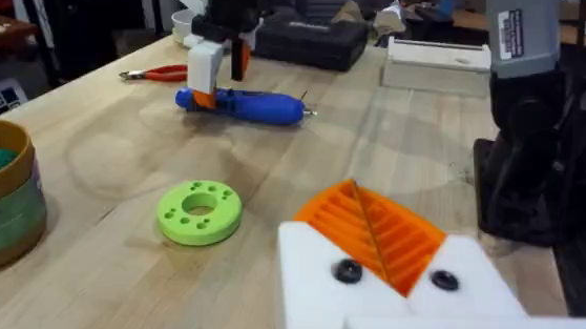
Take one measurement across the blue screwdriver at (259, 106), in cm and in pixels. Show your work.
True size ≈ 22.5 cm
Opposite edges: (175, 96), (314, 114)
Apparent size = √((314 − 175)² + (114 − 96)²) = 140 px
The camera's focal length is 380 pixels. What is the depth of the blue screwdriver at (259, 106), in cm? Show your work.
Distance from the camera = focal length × true size / apparent size = 380 × 22.5 / 140 = 61.1 cm
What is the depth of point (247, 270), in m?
0.362
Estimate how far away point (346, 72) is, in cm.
77.9
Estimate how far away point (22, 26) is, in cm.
137.0
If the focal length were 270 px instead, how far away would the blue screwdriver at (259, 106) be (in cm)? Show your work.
Distance from the camera = focal length × true size / apparent size = 270 × 22.5 / 140 = 43.4 cm
